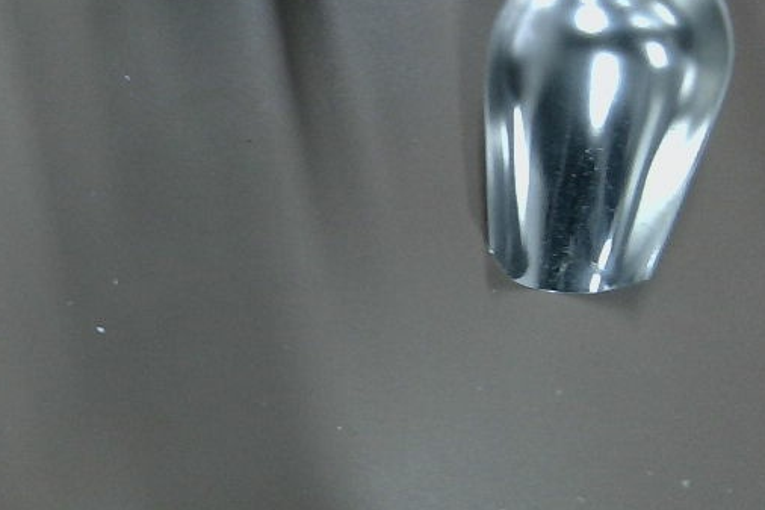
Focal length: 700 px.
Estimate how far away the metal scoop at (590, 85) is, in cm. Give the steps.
Actual size: about 10.0 cm
Endpoints: (489, 46), (708, 131)
Size in the image = sqrt((708 - 489)^2 + (131 - 46)^2) = 235 px
Depth = focal length * actual size / size in the image = 700 * 10.0 / 235 = 29.8 cm
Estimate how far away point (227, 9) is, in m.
0.329
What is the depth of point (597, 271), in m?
0.306
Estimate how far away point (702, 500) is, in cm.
31.6
